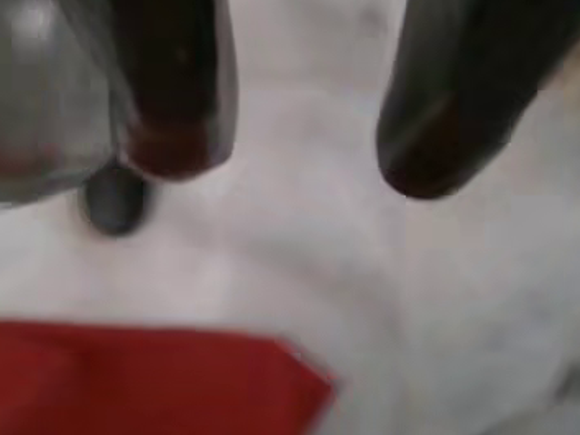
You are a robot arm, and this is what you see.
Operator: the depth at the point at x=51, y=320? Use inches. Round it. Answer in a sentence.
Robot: The camera's distance to the point at x=51, y=320 comes out to 22 in.
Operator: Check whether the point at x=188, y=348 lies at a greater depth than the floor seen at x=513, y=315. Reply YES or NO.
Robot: NO
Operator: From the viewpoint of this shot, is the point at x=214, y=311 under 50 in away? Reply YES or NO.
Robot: YES
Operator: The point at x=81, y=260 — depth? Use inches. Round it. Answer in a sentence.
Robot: As far as I can tell, the point at x=81, y=260 is 23 in from the camera.
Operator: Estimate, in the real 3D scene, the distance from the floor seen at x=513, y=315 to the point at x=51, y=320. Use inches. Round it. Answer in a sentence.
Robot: The distance from the floor seen at x=513, y=315 to the point at x=51, y=320 is 17 in.
